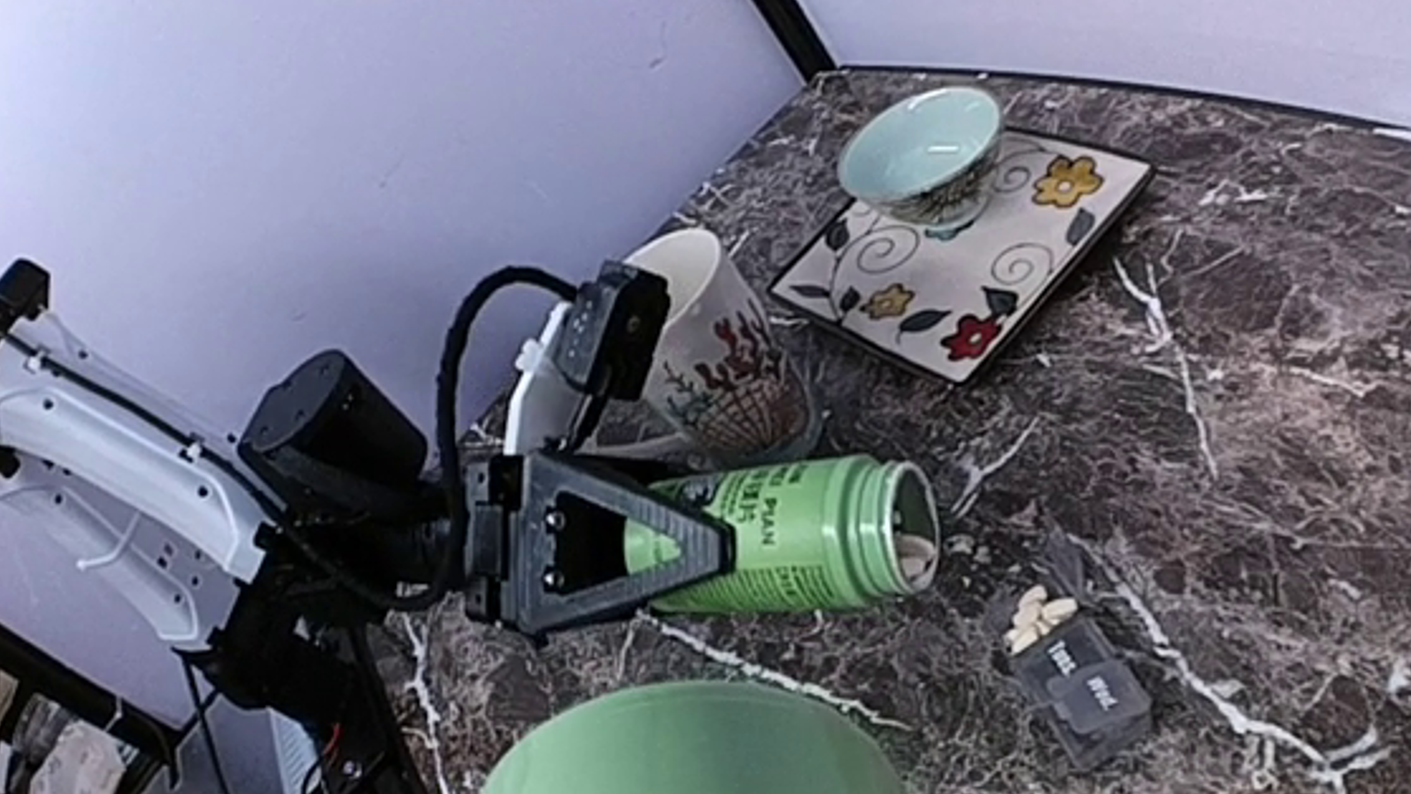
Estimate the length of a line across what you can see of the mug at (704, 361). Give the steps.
True span ≈ 7.9 cm
Endpoints: (643, 395), (769, 326)
Apparent span = √((769 - 643)² + (395 - 326)²) = 144 px
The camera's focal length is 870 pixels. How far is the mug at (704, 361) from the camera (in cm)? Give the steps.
Depth = focal length · true span / apparent span = 870 · 7.9 / 144 = 47.7 cm
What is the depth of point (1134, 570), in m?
0.36
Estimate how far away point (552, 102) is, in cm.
77.2
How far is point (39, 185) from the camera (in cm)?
55.8
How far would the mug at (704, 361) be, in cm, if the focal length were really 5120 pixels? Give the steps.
Depth = focal length · true span / apparent span = 5120 · 7.9 / 144 = 280.9 cm
